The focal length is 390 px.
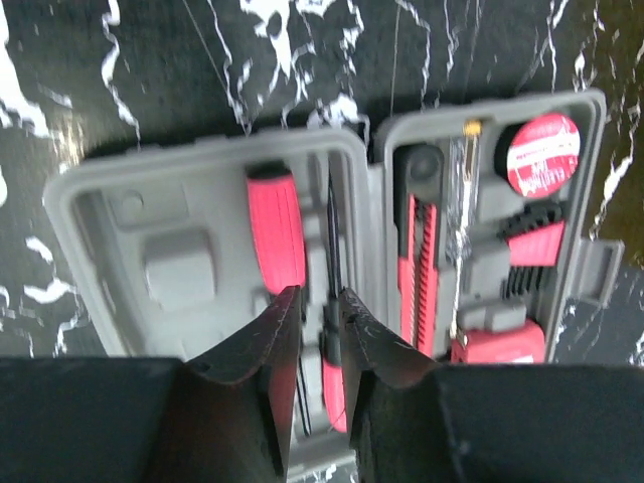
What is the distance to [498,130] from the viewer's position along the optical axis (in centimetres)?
19.3

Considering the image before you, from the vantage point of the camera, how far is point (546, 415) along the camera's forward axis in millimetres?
31

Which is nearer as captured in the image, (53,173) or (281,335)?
(281,335)

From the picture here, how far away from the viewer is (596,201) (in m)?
0.251

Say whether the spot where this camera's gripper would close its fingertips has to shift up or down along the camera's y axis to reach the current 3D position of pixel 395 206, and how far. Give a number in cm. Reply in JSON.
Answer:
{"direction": "up", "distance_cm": 3.8}

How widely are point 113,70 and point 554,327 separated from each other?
0.276 metres

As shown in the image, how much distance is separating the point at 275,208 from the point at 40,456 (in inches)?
5.53

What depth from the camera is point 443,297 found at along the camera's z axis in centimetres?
22.1

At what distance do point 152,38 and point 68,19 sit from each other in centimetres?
2.7

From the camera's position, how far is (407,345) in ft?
0.291

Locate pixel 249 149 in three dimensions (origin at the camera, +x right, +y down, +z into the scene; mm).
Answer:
(-31, -40, 166)

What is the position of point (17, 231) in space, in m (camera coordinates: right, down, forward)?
(-0.125, -0.005, 0.159)

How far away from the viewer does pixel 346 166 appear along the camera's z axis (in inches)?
6.57

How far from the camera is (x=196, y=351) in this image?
0.650 ft

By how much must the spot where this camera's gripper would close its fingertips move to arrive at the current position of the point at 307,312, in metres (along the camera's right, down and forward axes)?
(-0.006, 0.015, 0.051)

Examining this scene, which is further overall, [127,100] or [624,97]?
[624,97]

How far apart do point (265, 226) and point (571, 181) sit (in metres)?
0.167

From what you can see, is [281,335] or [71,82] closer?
[281,335]

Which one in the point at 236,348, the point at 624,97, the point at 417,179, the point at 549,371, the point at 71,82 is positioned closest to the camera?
the point at 549,371

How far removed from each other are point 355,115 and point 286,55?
40 mm

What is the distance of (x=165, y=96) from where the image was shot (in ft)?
0.509

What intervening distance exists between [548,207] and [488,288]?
56 millimetres

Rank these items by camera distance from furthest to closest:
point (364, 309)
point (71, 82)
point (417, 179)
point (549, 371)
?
1. point (417, 179)
2. point (71, 82)
3. point (364, 309)
4. point (549, 371)

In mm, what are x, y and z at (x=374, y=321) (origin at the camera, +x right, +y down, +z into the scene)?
(14, 20, 105)

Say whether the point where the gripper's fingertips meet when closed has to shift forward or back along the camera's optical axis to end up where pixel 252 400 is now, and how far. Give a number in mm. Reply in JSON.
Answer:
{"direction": "back", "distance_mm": 88}

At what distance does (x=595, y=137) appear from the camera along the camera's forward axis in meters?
0.199

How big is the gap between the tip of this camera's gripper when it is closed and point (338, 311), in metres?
0.049
